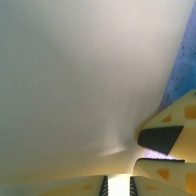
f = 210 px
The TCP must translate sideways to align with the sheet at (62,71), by 0.019 m left.
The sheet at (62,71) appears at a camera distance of 0.070 m.
